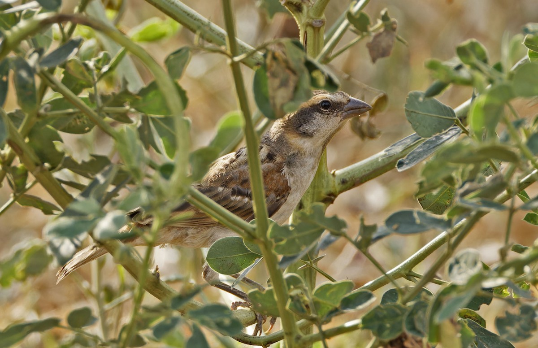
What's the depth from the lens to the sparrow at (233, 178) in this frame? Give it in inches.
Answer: 14.7 inches.
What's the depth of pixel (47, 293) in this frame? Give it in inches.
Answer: 19.7 inches.
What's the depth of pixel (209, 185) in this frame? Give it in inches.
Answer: 14.8 inches.
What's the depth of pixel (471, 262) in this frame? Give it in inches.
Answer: 7.7 inches.
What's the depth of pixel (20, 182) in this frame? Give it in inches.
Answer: 9.2 inches.
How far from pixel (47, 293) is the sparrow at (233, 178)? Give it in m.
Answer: 0.178 metres.
